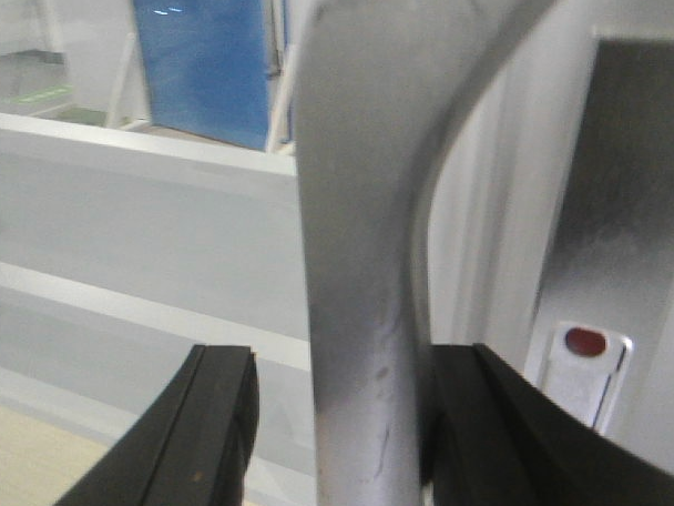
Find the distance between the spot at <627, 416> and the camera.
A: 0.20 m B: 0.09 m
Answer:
A
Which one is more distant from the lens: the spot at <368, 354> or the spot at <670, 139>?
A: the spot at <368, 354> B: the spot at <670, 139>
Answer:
B
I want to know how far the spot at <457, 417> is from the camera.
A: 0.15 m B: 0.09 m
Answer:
B
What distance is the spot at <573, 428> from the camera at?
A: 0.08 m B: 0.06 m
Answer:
A
